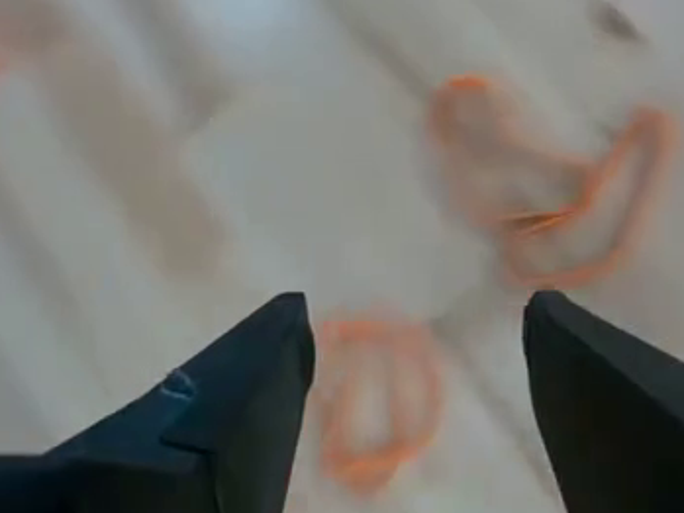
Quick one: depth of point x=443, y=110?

Somewhere near 24.7 cm.

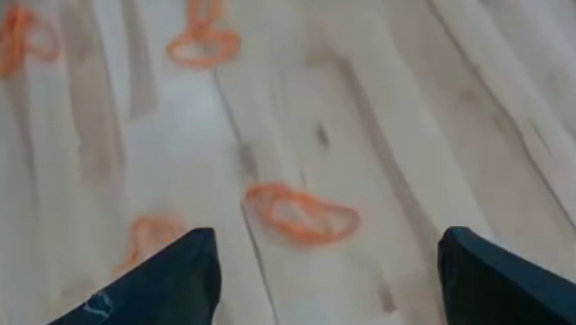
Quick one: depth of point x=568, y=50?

Somewhere near 43.8 cm.

